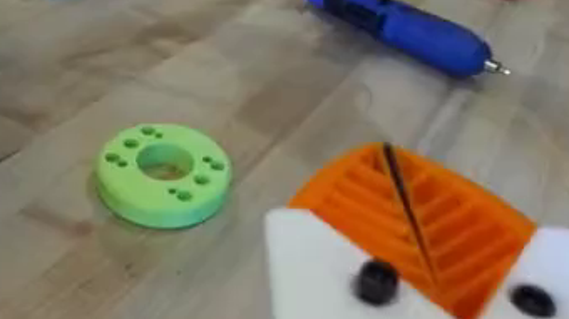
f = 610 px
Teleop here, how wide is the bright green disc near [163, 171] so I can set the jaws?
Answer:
8.6 centimetres
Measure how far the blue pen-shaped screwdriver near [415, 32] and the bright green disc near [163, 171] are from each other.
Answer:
30.9 centimetres
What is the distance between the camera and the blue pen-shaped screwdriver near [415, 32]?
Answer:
59.0 centimetres
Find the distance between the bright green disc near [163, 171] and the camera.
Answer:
41.8 centimetres
